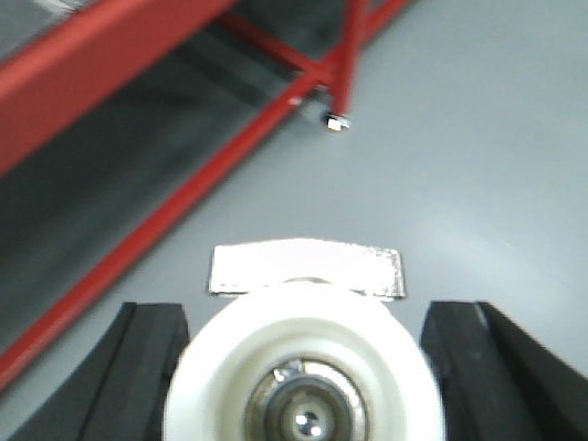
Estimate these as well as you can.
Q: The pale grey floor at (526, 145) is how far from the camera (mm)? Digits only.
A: 1426
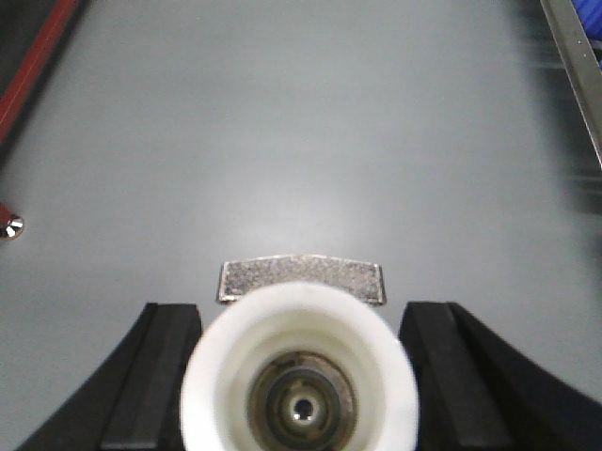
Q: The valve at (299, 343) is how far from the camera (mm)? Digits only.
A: 114
